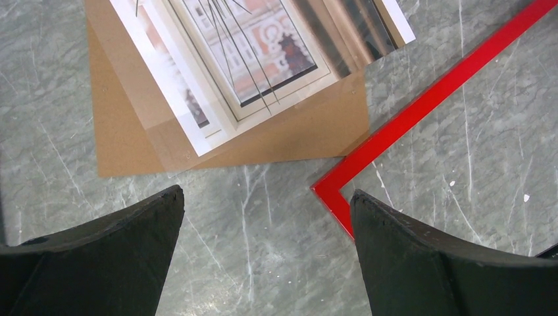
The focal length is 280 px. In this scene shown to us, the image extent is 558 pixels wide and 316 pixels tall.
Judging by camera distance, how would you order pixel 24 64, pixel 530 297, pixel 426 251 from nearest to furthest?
1. pixel 530 297
2. pixel 426 251
3. pixel 24 64

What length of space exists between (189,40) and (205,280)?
265mm

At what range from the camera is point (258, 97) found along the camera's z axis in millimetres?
321

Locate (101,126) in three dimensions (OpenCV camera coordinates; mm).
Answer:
(-188, -36, 300)

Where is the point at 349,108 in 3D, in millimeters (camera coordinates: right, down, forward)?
(84, -60, 335)

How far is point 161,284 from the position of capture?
0.403 ft

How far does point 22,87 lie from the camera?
29.4 centimetres

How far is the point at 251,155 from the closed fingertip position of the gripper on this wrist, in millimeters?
173

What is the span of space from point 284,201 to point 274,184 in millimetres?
23

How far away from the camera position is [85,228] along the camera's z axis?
0.088 meters

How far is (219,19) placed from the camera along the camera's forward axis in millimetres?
317

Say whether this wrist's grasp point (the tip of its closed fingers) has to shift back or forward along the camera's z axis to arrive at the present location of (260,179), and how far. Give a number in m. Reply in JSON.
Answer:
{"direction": "forward", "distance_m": 0.174}

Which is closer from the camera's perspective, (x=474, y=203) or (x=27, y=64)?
(x=27, y=64)

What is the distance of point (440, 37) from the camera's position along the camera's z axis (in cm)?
35.7

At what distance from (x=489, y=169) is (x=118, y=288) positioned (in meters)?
0.420

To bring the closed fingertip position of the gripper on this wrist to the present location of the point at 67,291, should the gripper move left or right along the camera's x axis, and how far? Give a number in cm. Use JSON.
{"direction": "left", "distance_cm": 4.4}

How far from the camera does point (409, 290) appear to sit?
3.23 inches

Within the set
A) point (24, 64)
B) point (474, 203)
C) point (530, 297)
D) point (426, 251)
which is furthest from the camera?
point (474, 203)

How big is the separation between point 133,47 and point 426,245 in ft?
1.100

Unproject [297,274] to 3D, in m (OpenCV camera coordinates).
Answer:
(0.022, 0.132, 0.325)

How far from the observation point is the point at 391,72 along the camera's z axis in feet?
1.138

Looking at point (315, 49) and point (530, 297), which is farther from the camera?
point (315, 49)

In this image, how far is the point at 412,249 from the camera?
0.080 m

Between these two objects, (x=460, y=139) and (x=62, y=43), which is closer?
(x=62, y=43)

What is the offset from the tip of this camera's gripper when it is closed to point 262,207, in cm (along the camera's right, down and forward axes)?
(-1.1, 3.7, 17.3)

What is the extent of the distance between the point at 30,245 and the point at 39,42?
1.084 ft
